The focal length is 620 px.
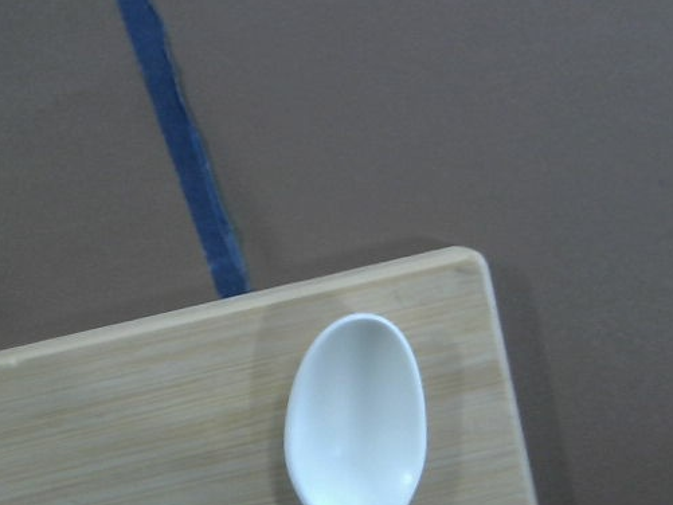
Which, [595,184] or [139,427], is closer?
[139,427]

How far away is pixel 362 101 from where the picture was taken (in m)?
0.169

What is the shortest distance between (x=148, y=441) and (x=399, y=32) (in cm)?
12.5

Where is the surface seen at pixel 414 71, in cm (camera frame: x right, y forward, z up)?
(2.1, 17.0, 4.9)

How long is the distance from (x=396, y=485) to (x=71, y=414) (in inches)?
3.20

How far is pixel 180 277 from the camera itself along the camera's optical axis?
169mm

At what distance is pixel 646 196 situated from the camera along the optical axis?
176 mm

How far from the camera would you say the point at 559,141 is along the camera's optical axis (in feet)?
0.568

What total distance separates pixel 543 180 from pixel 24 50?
0.473 ft

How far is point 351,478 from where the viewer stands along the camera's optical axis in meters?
0.148

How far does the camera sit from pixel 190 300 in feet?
0.556

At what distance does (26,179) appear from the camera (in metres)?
0.165

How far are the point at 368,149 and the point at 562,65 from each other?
0.058 meters

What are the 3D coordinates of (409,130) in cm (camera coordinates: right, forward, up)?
(2.0, 17.1, 3.3)

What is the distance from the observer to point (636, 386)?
0.585ft

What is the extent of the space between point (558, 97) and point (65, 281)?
143 millimetres

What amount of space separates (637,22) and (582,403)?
4.18 inches

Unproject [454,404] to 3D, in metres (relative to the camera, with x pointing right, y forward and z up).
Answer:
(0.030, 0.159, -0.038)

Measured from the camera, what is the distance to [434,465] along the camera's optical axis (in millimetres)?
159
